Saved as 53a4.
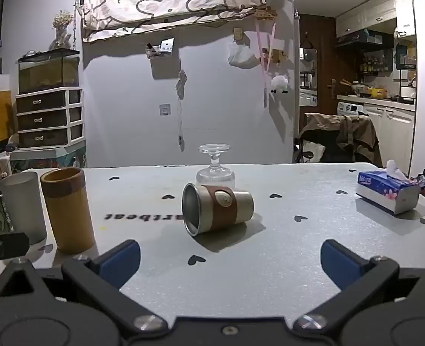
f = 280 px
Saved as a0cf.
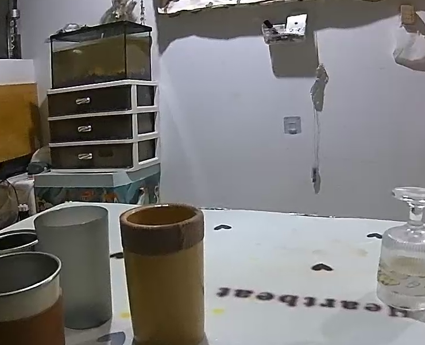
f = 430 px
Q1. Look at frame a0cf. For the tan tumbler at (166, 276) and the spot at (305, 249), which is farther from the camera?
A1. The spot at (305, 249).

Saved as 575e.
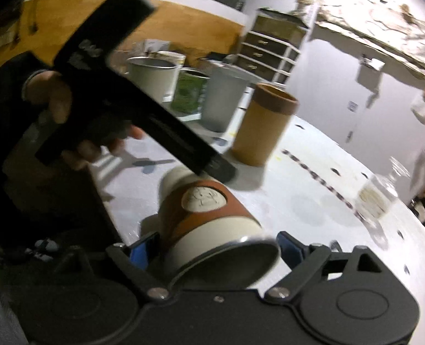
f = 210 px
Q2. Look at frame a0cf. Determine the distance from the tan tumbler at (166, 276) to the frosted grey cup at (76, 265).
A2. I get 10.4 cm.

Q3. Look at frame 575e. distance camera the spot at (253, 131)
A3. The spot at (253, 131) sits about 30.2 cm away.

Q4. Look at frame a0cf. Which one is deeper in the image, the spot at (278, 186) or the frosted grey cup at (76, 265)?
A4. Farther: the spot at (278, 186)

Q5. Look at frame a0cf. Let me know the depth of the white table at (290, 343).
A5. About 37.1 cm from the camera.

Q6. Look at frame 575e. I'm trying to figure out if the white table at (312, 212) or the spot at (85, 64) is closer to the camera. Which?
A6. Going with the spot at (85, 64).

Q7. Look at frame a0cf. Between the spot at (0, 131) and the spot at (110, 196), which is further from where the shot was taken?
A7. The spot at (0, 131) is more distant.

